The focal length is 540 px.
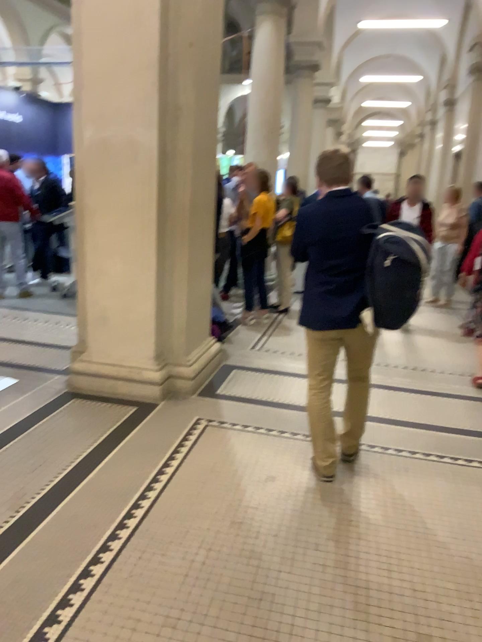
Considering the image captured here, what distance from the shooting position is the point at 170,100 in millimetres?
3568

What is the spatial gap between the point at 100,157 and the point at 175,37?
3.00ft

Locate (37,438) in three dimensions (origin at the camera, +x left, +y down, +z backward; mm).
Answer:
(1199, 703, -3164)

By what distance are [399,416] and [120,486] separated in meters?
2.02

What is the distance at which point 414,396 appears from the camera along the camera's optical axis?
417cm

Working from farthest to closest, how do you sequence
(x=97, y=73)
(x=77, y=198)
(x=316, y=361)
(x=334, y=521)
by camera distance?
(x=77, y=198), (x=97, y=73), (x=316, y=361), (x=334, y=521)

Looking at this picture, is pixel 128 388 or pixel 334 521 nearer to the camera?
pixel 334 521

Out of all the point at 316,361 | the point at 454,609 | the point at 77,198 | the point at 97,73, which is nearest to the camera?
the point at 454,609

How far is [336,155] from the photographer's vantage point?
2.67 metres

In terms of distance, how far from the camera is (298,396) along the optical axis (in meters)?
4.02

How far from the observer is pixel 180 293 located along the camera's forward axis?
12.7ft

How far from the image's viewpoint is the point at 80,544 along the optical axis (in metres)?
2.27

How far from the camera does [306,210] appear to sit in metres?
2.69

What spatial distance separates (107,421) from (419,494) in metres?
1.91

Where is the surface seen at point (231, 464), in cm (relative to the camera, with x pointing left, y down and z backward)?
(6, 81, -300)

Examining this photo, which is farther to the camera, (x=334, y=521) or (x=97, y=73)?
(x=97, y=73)

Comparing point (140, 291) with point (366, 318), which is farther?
point (140, 291)

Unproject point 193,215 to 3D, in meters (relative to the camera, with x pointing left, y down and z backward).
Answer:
(0.35, -0.73, -3.83)

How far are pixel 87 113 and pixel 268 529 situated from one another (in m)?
2.82

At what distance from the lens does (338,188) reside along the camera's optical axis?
2668 millimetres

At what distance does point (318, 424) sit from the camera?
281cm

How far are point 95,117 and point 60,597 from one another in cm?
285

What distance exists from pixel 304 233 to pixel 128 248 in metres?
1.50
